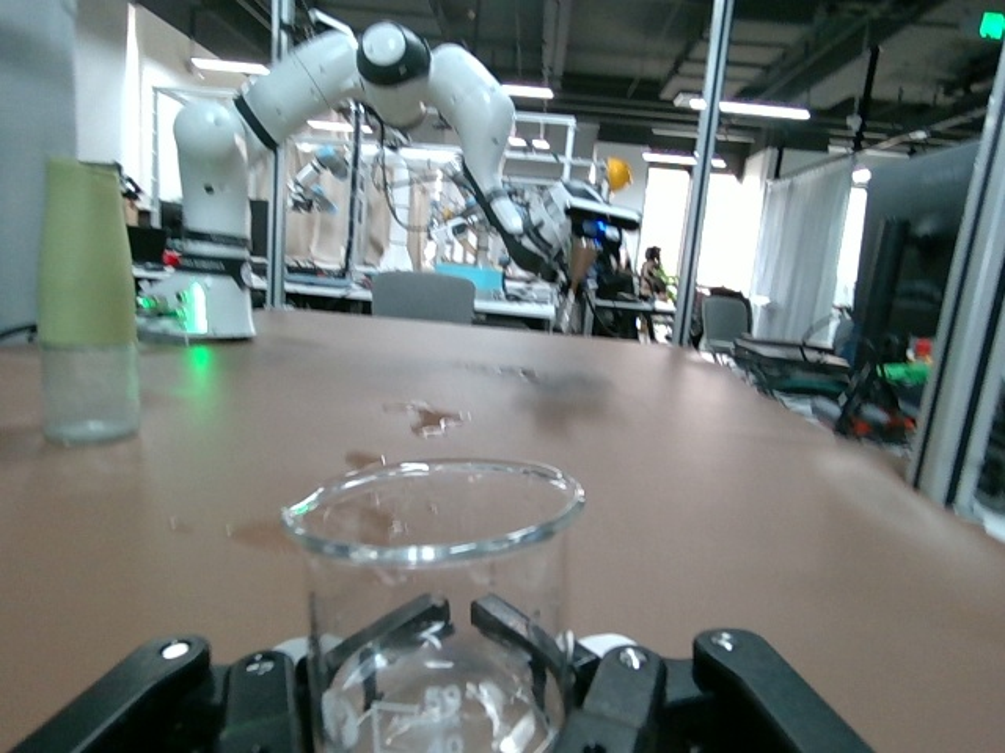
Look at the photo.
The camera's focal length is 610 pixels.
(1) From the image, estimate how long the bottle at (85, 262) really is. I need it in cm.
Solution: 23.1cm or so.
